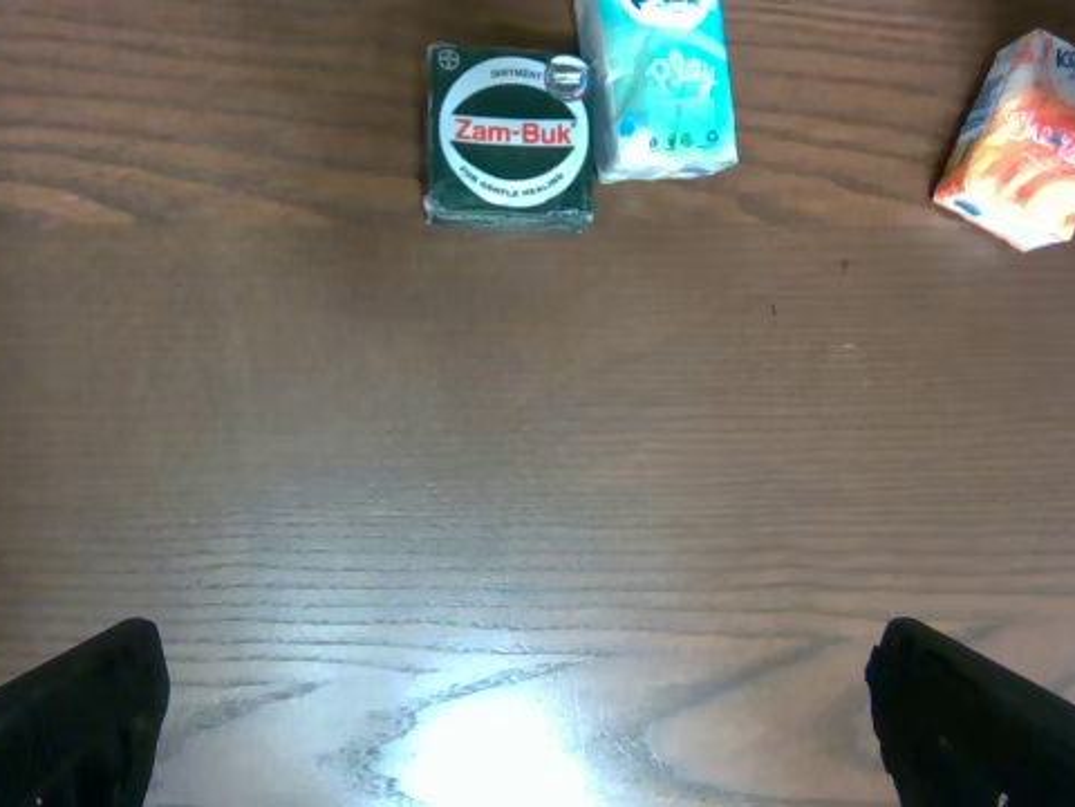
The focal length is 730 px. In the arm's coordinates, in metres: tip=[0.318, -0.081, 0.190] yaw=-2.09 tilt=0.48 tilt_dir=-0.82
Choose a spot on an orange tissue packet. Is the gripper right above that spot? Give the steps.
Orange tissue packet: at (1049, 115)
Spot straight below the gripper: (435, 488)
Offset right in the image ≈ 0.245 m
Offset up in the image ≈ 0.155 m
Image right, in the arm's axes = (cos(yaw), sin(yaw)) = (cos(-2.09), sin(-2.09)) = (-0.496, -0.868)
Image up, in the arm's axes = (-sin(yaw), cos(yaw)) = (0.868, -0.496)
Move = offset right * image right + offset up * image up = 0.245 * (-0.496, -0.868) + 0.155 * (0.868, -0.496) = (0.013, -0.290) m
Goal = tip + move = (0.318, -0.081) + (0.013, -0.290) = (0.331, -0.371) m
Length of the move = sqrt(0.013^2 + (-0.290)^2) = 0.290 m
Lined up (within 0.02 m)? 0.290 >= 0.02, so no
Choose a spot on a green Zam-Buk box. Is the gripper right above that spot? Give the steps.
Green Zam-Buk box: at (511, 149)
Spot straight below the gripper: (435, 488)
Offset right in the image ≈ 0.026 m
Offset up in the image ≈ 0.129 m
Image right, in the arm's axes = (cos(yaw), sin(yaw)) = (cos(-2.09), sin(-2.09)) = (-0.496, -0.868)
Image up, in the arm's axes = (-sin(yaw), cos(yaw)) = (0.868, -0.496)
Move = offset right * image right + offset up * image up = 0.026 * (-0.496, -0.868) + 0.129 * (0.868, -0.496) = (0.099, -0.087) m
Goal = tip + move = (0.318, -0.081) + (0.099, -0.087) = (0.417, -0.168) m
Length of the move = sqrt(0.099^2 + (-0.087)^2) = 0.132 m
Lined up (within 0.02 m)? 0.132 >= 0.02, so no
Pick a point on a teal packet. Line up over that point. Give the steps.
Teal packet: at (655, 41)
Spot straight below the gripper: (435, 488)
Offset right in the image ≈ 0.077 m
Offset up in the image ≈ 0.168 m
Image right, in the arm's axes = (cos(yaw), sin(yaw)) = (cos(-2.09), sin(-2.09)) = (-0.496, -0.868)
Image up, in the arm's axes = (-sin(yaw), cos(yaw)) = (0.868, -0.496)
Move = offset right * image right + offset up * image up = 0.077 * (-0.496, -0.868) + 0.168 * (0.868, -0.496) = (0.108, -0.150) m
Goal = tip + move = (0.318, -0.081) + (0.108, -0.150) = (0.426, -0.231) m
Length of the move = sqrt(0.108^2 + (-0.150)^2) = 0.185 m
Already lined up (within 0.02 m)? 0.185 >= 0.02, so no
